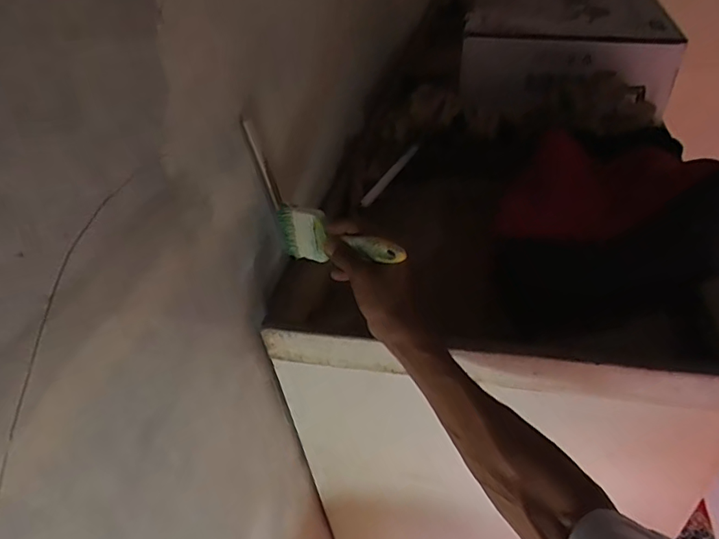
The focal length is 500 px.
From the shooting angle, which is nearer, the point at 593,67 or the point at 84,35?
the point at 84,35

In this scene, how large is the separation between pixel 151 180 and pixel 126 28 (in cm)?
11.7

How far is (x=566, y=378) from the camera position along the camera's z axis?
530 mm

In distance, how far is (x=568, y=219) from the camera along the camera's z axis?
703 millimetres

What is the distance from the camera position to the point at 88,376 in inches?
14.64

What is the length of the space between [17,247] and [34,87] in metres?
0.100

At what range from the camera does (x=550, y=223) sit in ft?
2.437

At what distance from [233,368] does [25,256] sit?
0.980ft

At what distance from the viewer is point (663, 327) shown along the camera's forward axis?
57.5 centimetres

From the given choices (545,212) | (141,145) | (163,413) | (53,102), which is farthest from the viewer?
(545,212)

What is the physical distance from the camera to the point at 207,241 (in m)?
0.522

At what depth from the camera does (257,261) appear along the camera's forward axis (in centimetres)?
63.2

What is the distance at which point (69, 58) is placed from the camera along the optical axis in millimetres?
343

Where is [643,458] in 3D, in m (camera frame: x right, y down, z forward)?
(0.356, 0.237, 0.616)

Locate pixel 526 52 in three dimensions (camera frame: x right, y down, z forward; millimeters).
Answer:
(279, -362, 827)

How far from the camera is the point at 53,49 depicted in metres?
0.331

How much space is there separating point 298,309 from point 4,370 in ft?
1.248

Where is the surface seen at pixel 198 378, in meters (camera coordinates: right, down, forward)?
(-0.166, 0.112, 0.520)

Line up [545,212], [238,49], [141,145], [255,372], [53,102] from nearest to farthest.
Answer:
1. [53,102]
2. [141,145]
3. [238,49]
4. [255,372]
5. [545,212]

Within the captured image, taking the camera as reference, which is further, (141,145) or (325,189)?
(325,189)

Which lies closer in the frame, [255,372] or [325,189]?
[255,372]

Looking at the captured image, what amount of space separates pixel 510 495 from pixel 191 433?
313mm

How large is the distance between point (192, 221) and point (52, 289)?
0.561ft
